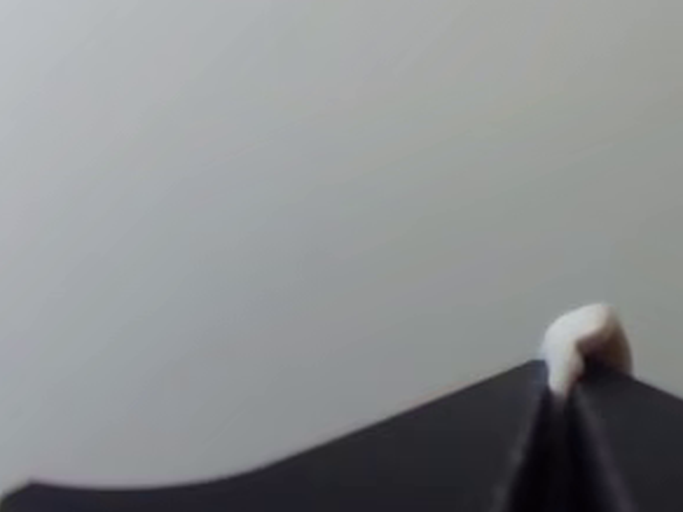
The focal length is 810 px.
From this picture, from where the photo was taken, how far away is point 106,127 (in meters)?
0.57

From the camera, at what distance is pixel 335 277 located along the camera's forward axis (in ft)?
1.98

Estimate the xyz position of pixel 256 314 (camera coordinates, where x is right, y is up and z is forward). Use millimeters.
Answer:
(-64, -43, 595)

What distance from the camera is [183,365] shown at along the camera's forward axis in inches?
23.14

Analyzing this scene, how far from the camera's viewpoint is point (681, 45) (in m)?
0.64

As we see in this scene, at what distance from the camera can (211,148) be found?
1.909 feet

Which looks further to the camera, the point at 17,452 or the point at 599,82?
the point at 599,82

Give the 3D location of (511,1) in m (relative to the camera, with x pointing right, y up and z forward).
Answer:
(0.131, 0.204, 0.610)

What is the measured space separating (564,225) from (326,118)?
0.21m

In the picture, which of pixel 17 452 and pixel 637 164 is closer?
pixel 17 452

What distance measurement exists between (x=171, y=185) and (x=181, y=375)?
0.449 feet

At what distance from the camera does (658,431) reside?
65 millimetres

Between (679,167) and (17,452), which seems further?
(679,167)

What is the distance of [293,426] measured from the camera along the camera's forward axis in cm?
60.4

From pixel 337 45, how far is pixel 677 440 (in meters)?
0.56

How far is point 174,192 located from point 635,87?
0.39 m

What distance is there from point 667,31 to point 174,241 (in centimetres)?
44.7

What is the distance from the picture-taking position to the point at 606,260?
63.9 cm

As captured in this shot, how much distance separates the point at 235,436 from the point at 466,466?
555 mm

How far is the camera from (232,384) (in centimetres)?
59.5

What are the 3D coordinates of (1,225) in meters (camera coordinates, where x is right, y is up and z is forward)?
(-0.256, 0.016, 0.560)
